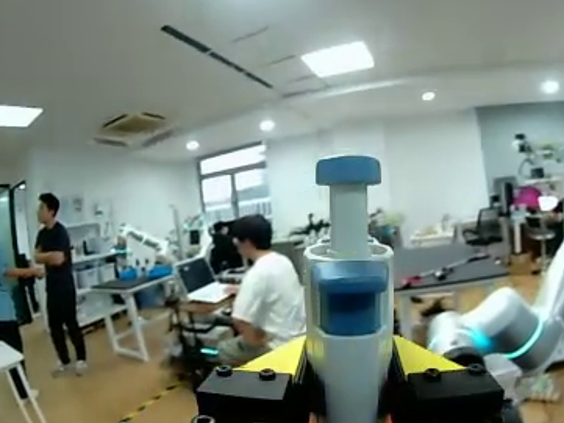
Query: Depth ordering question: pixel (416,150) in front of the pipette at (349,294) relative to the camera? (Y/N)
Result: N.
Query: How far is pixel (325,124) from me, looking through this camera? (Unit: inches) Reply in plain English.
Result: The distance between the lens and pixel (325,124) is 206.3 inches.
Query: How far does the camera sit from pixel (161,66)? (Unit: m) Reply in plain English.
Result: The range from the camera to pixel (161,66) is 2.641 meters.
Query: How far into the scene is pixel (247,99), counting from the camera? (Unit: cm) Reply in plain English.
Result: In this image, the depth of pixel (247,99) is roughly 390.2 centimeters.
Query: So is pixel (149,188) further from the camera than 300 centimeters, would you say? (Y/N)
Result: Y.
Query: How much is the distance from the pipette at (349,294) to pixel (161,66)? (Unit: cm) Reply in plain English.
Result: The pipette at (349,294) and pixel (161,66) sit about 308.8 centimeters from each other.
